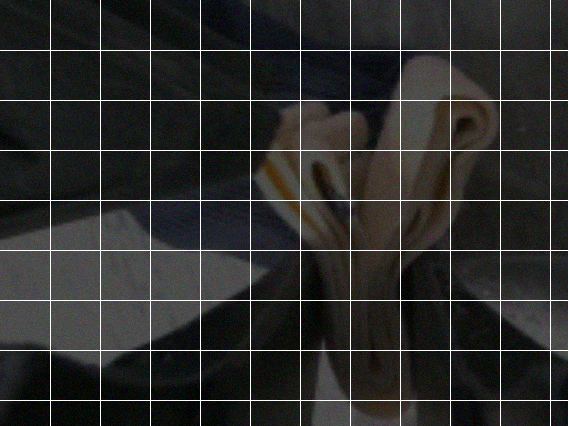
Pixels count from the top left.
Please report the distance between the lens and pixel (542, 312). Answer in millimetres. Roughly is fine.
141
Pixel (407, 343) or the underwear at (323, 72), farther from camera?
underwear at (323, 72)
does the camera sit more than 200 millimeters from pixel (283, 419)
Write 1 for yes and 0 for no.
0
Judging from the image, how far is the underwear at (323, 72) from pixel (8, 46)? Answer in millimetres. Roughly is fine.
87
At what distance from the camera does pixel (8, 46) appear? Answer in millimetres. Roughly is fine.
86
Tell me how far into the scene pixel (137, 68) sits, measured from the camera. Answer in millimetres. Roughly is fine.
89
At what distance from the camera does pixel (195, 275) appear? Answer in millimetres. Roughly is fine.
240
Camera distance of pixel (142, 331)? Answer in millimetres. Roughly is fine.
276
